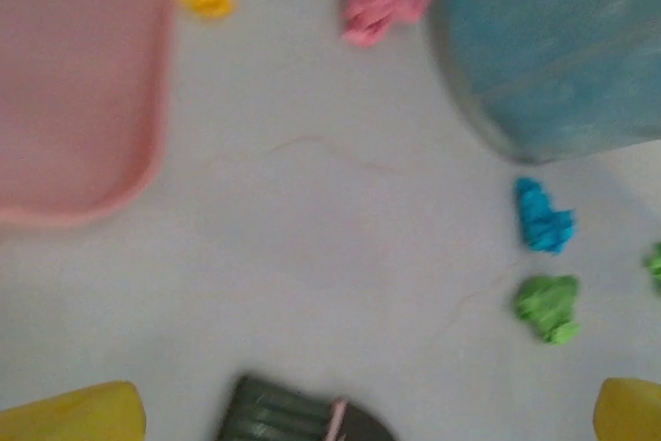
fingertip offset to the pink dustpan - 13 centimetres to the left, 6 centimetres up, 15 centimetres forward
